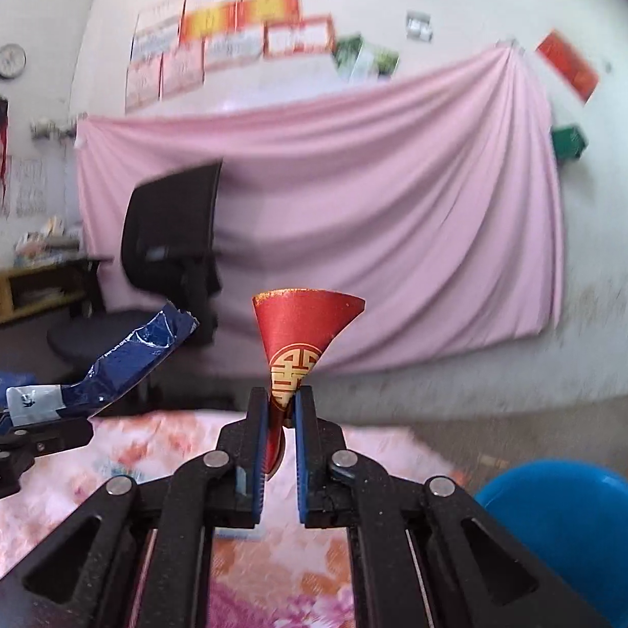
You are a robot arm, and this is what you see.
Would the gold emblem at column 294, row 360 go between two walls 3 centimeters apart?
yes
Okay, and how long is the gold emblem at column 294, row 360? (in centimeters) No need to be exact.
2 centimeters
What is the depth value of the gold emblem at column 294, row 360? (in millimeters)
115 millimeters
